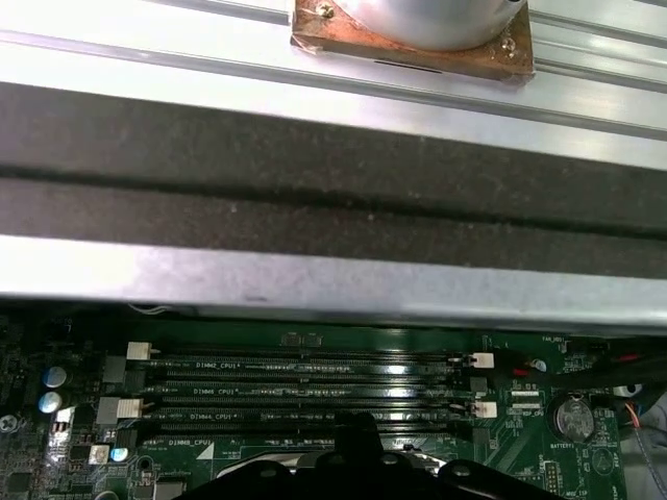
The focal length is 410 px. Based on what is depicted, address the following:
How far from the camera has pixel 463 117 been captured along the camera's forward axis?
0.848ft

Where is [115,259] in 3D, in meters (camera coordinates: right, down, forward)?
(-0.019, 0.000, 0.035)

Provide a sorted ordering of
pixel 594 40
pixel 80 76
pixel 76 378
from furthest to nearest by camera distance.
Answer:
1. pixel 594 40
2. pixel 80 76
3. pixel 76 378

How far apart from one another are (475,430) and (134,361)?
0.483 feet

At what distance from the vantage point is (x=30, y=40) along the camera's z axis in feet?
0.692

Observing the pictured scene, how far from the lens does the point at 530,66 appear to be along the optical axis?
0.869 feet

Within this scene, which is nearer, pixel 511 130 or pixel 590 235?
pixel 590 235

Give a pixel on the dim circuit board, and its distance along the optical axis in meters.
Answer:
(396, 338), 0.191 meters

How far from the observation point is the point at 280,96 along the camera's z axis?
0.770 feet

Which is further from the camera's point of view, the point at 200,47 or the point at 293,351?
the point at 200,47

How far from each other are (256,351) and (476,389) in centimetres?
9.5

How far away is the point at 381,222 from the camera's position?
41 mm

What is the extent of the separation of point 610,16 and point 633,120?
0.086 meters

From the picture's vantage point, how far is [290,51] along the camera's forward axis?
0.240m

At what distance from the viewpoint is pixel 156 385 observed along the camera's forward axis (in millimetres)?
164

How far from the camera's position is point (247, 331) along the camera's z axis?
0.179 m

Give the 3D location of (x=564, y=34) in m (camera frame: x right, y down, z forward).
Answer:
(0.165, -0.158, 0.292)

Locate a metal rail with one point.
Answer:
(314, 275)

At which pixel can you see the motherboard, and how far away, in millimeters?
(314, 338), 184 millimeters

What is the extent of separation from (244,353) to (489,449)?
0.397 ft
